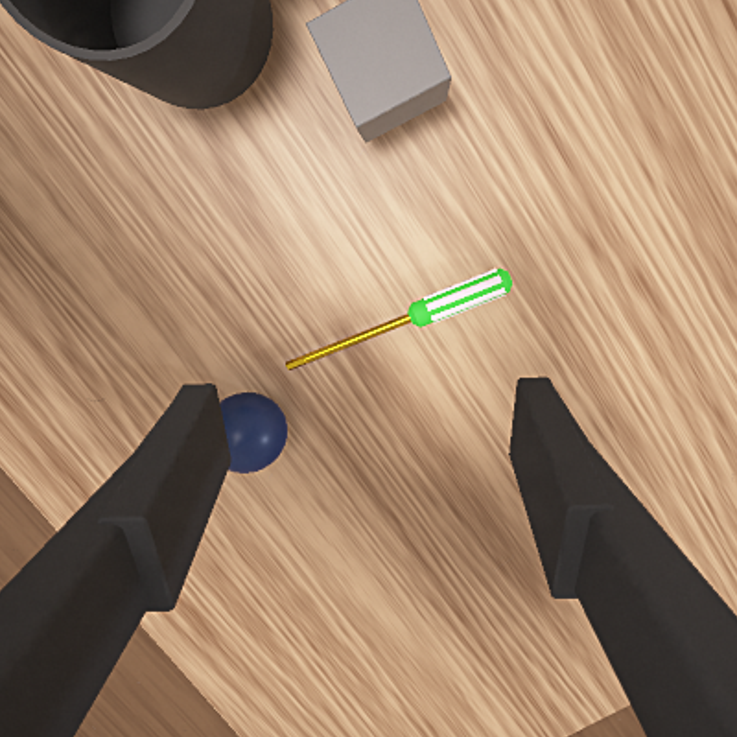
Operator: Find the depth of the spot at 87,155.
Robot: 0.264 m
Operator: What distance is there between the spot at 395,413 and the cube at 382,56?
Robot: 0.168 m
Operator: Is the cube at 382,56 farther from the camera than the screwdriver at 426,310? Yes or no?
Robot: no
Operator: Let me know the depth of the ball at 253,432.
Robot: 0.255 m
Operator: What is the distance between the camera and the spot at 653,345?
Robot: 0.263 m
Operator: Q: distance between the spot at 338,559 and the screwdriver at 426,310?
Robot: 0.154 m
